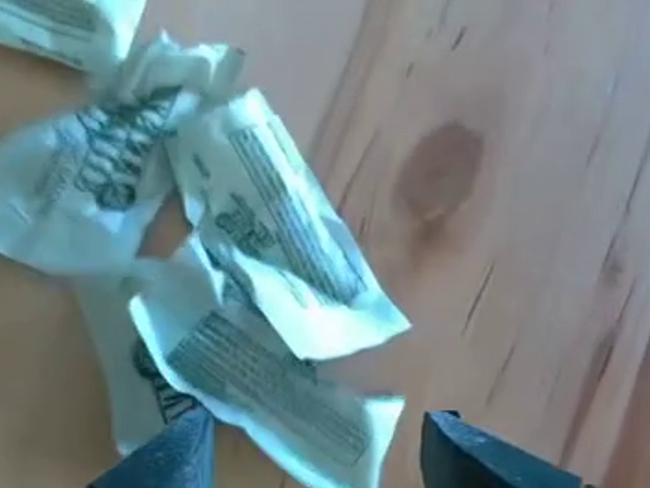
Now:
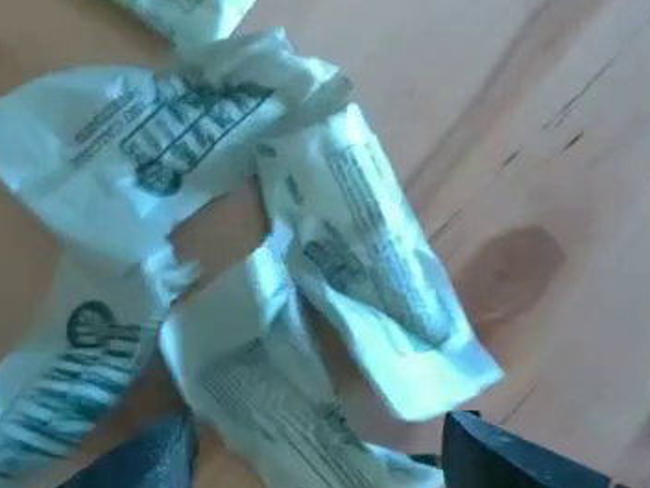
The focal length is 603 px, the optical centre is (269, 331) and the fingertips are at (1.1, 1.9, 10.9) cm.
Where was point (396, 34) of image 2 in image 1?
out of view
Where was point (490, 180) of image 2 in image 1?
[397, 94]
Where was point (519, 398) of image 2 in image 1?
[484, 276]
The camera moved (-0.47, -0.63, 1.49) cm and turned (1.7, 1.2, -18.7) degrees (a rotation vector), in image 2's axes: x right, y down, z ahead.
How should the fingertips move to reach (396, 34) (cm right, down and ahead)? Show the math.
Same point in image 1: out of view, so can't triangulate
Estimated depth ~ 12.0 cm
Right of the camera = (x - centre x) * depth / focal length = (396 - 269) * 12.0 / 603 = 2.5 cm
Down from the camera = (y - centre y) * depth / focal length = (34 - 331) * 12.0 / 603 = -5.9 cm
From the fingertips = (right, down, depth) - fingertips = (2.5, -5.9, 12.0) - (1.1, 1.9, 10.9) = (1.4, -7.8, 1.1) cm
Between the fingers? no
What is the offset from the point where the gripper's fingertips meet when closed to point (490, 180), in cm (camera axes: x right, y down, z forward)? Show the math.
Same point in image 1: (397, 94)
Lens distortion: small
Corrected for the turn = (397, 94) rotated by (-1.7, -1.2, 18.7) degrees = (448, 166)
Disparity in x = 448 - 490 = -42 px
Pixels from centre = 448 - 269 = 179 px
Depth = (focal length * move right - pixels from centre * move ahead) / disparity = (603 * (-0.47) - 179 * 1.49) / (-42) = (-283.41 - 266.71) / (-42) = -550.12 / (-42) = 13.1 cm
Right of the camera = (x - centre x) * depth / focal length = (490 - 269) * 13.1 / 603 = 4.8 cm
Down from the camera = (y - centre y) * depth / focal length = (180 - 331) * 13.1 / 603 = -3.3 cm
From the fingertips = (right, down, depth) - fingertips = (4.8, -3.3, 13.1) - (1.1, 1.9, 10.9) = (3.7, -5.2, 2.2) cm
Between the fingers? no
